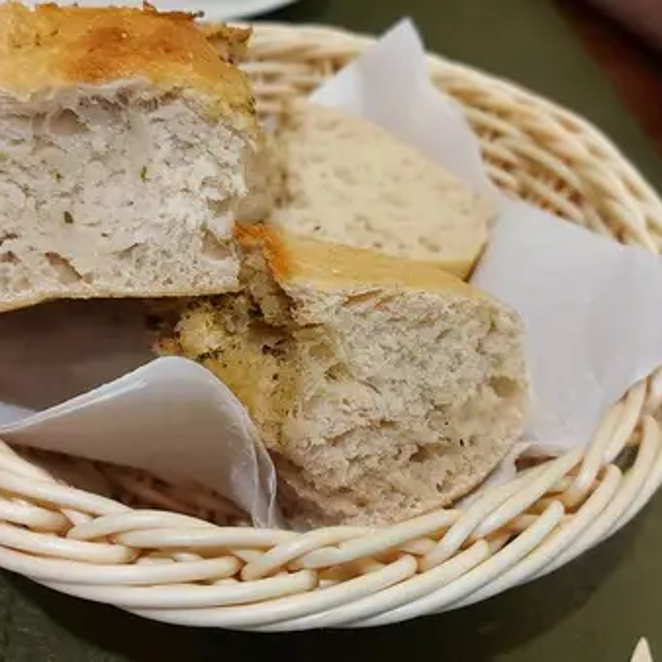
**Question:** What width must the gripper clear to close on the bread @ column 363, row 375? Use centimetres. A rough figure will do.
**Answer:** 9 cm, roughly.

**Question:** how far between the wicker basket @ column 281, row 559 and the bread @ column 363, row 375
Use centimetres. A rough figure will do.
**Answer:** Estimated: 6 cm.

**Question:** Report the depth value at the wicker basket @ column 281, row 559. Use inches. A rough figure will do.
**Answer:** 14 in.

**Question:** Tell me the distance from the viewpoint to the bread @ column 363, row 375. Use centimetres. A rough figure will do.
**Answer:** 41 cm or so.

